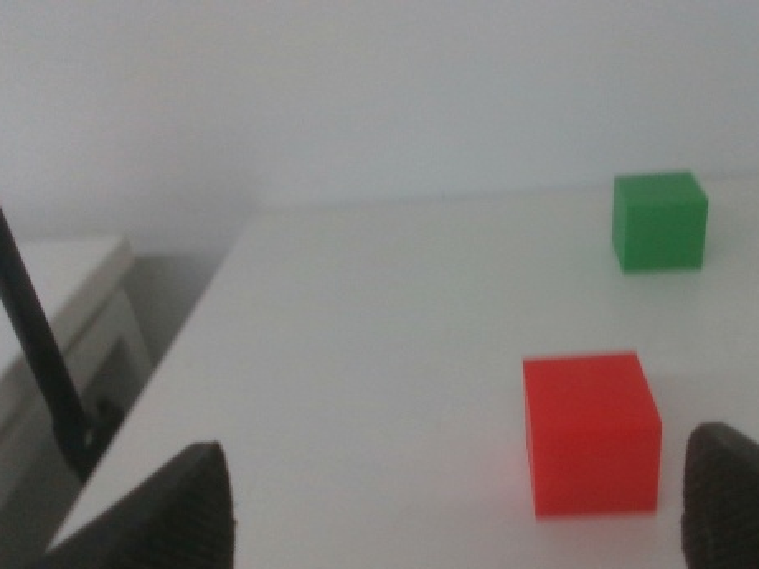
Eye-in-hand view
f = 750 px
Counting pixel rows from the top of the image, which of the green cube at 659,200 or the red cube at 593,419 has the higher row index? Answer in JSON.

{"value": "the red cube"}

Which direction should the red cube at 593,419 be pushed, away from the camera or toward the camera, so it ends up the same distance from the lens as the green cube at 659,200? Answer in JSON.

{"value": "away from the camera"}

